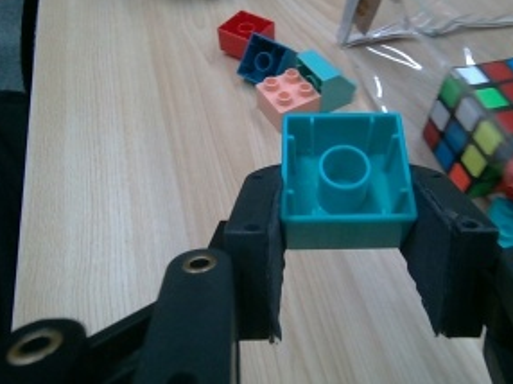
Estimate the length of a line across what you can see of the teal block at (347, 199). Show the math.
Physical size ~ 3.4 cm
Edges: (347, 113), (347, 246)
Size in pixels = 246 - 113 = 133 px
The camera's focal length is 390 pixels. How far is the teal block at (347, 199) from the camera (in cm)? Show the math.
Depth = focal length * physical size / size in pixels = 390 * 3.4 / 133 = 10.0 cm
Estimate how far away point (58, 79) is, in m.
0.28
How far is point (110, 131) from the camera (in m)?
0.25
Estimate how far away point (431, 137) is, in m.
0.25
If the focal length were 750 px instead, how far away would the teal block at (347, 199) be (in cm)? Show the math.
Depth = focal length * physical size / size in pixels = 750 * 3.4 / 133 = 19.2 cm
